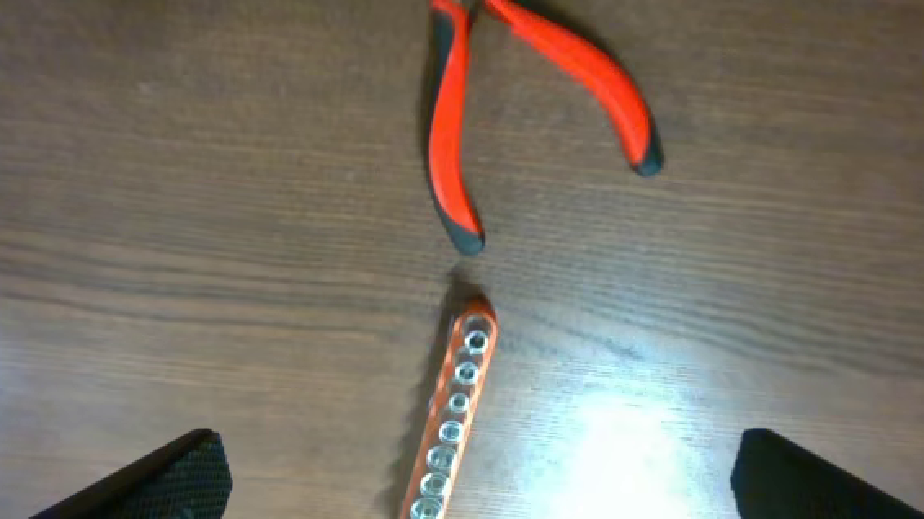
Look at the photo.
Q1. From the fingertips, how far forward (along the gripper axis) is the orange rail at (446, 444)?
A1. 3.3 in

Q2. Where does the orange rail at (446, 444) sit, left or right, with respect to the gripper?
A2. left

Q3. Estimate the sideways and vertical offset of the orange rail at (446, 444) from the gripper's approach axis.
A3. left: 0.4 in and down: 3.0 in

